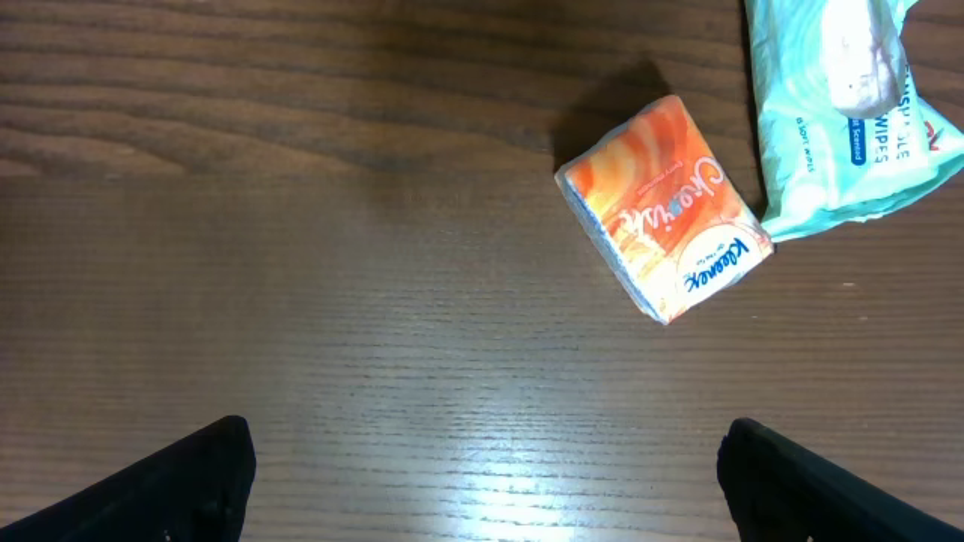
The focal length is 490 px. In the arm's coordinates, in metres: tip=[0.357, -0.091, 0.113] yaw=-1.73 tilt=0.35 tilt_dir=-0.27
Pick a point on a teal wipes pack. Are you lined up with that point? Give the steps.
Teal wipes pack: at (851, 167)
Where the gripper would land: (473, 319)
Gap right in the image: about 0.139 m
Gap up in the image: about 0.065 m
Image right, in the arm's axes = (cos(yaw), sin(yaw)) = (cos(-1.73), sin(-1.73)) = (-0.159, -0.987)
Image up, in the arm's axes = (-sin(yaw), cos(yaw)) = (0.987, -0.159)
Move = gap right * image right + gap up * image up = 0.139 * (-0.159, -0.987) + 0.065 * (0.987, -0.159) = (0.042, -0.148) m
Goal = tip + move = (0.357, -0.091) + (0.042, -0.148) = (0.399, -0.239) m
Distance to move = sqrt(0.042^2 + (-0.148)^2) = 0.154 m
Lined up (within 0.02 m)? 0.154 >= 0.02, so no
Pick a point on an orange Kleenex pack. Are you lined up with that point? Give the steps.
Orange Kleenex pack: at (681, 240)
Where the gripper would land: (473, 319)
Gap right in the image: about 0.077 m
Gap up in the image: about 0.038 m
Image right, in the arm's axes = (cos(yaw), sin(yaw)) = (cos(-1.73), sin(-1.73)) = (-0.159, -0.987)
Image up, in the arm's axes = (-sin(yaw), cos(yaw)) = (0.987, -0.159)
Move = gap right * image right + gap up * image up = 0.077 * (-0.159, -0.987) + 0.038 * (0.987, -0.159) = (0.025, -0.082) m
Goal = tip + move = (0.357, -0.091) + (0.025, -0.082) = (0.382, -0.173) m
Distance to move = sqrt(0.025^2 + (-0.082)^2) = 0.086 m
Lined up (within 0.02 m)? 0.086 >= 0.02, so no
